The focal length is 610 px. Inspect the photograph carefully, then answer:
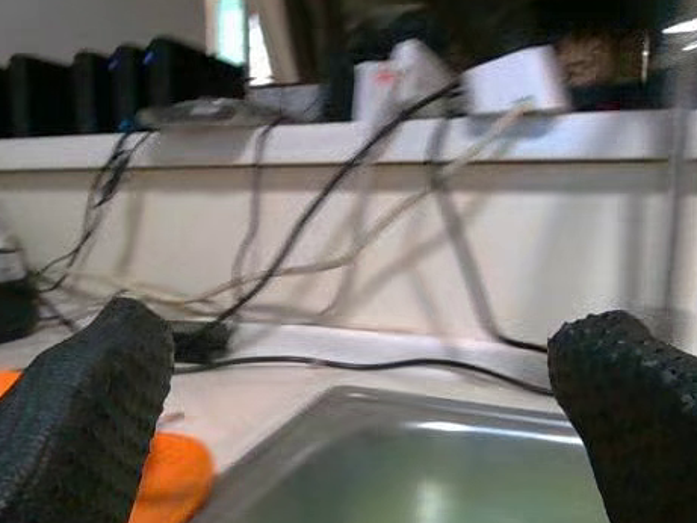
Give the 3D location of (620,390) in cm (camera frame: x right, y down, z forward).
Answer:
(3.7, 1.8, 8.3)

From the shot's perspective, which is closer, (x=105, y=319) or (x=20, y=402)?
(x=20, y=402)

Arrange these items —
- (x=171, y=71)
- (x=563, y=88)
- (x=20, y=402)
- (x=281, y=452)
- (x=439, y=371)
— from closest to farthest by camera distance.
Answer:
1. (x=20, y=402)
2. (x=281, y=452)
3. (x=563, y=88)
4. (x=439, y=371)
5. (x=171, y=71)

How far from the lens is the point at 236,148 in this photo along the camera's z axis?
610 millimetres

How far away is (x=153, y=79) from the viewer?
0.70 m

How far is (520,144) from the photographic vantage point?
19.92 inches

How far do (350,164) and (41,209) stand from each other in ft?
1.52

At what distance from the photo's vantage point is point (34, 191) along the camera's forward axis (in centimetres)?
76.7

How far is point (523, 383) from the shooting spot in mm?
529

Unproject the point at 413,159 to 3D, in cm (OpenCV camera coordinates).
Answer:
(5.8, -9.0, 54.4)

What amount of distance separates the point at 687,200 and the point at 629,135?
0.07 m

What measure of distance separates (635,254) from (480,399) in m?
0.18

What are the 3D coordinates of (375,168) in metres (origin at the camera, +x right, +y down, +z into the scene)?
(0.026, -0.087, 0.577)

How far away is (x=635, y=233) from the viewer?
505 millimetres

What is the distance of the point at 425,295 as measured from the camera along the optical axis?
57.9 cm

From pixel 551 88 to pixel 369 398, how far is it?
0.29m

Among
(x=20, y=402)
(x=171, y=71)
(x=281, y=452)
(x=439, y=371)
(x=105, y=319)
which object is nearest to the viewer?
(x=20, y=402)

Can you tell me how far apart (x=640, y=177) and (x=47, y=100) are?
27.80 inches

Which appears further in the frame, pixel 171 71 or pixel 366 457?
pixel 171 71

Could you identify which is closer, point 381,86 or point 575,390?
point 575,390

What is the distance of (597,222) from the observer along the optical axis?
0.52 m

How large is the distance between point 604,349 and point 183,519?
0.29 metres

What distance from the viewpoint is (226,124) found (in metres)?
0.58
